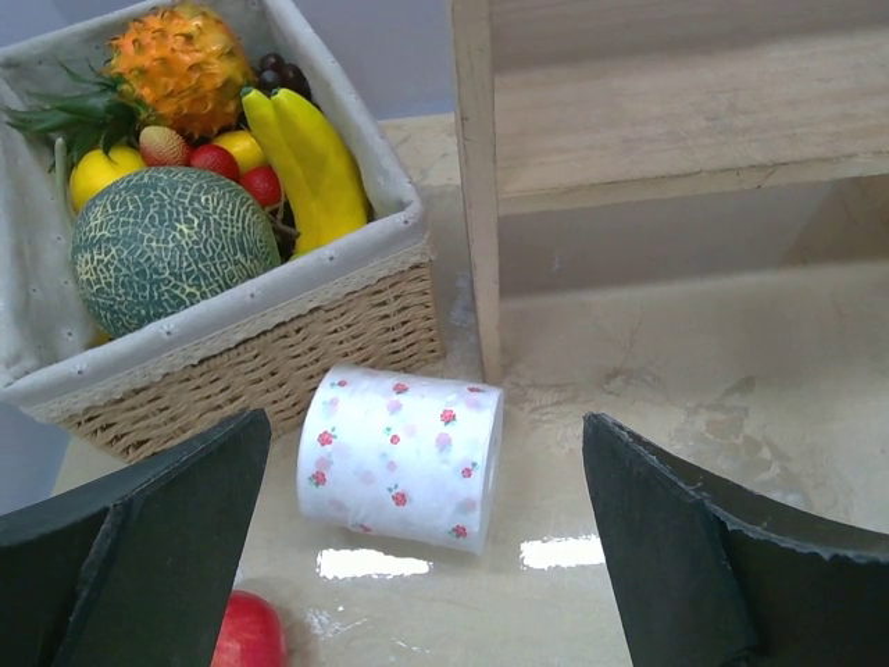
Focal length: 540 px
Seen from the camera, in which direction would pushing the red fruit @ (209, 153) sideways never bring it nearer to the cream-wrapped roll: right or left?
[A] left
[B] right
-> A
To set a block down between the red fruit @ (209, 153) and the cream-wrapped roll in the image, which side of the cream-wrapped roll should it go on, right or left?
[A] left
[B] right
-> A
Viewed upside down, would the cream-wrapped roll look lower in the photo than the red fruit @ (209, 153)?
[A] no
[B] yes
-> A
